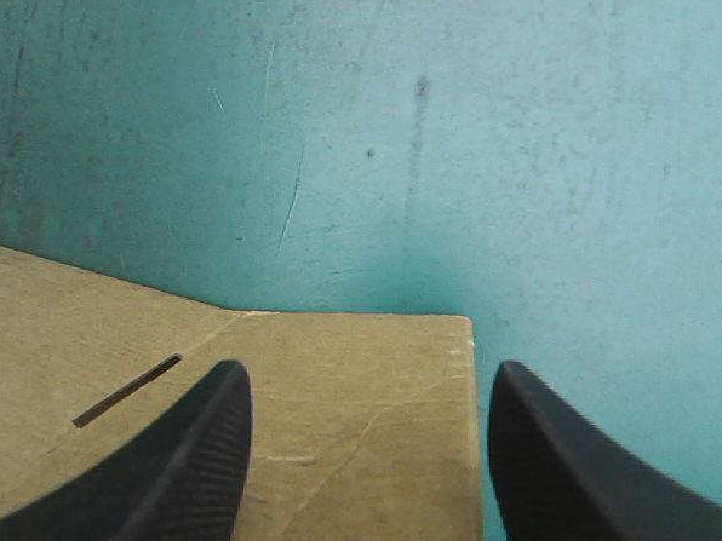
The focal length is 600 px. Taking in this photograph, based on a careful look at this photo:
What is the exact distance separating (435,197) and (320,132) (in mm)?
61

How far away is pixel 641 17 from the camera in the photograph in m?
0.261

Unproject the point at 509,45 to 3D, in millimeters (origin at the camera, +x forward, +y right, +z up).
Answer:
(265, 66, 101)

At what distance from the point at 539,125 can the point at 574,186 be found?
32 mm

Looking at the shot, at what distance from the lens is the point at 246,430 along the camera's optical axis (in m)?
0.117

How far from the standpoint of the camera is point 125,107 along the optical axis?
28.0 cm

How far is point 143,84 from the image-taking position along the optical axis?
27.9 cm

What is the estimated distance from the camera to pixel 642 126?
0.262 meters

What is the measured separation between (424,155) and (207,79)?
0.107 m

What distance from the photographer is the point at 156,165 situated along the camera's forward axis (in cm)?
28.0

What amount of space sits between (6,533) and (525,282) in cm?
23.2

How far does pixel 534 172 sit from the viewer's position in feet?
0.875

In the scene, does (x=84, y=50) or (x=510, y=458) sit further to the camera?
(x=84, y=50)

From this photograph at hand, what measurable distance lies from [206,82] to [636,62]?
19.3 cm

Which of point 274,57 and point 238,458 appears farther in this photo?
point 274,57

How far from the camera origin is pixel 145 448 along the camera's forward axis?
87mm

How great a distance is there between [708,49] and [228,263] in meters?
0.233

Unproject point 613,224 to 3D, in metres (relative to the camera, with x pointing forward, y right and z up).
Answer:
(0.265, 0.111, 0.020)

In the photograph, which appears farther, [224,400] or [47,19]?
[47,19]

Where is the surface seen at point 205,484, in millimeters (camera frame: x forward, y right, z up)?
(94, -24, -33)

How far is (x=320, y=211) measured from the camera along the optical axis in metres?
0.275
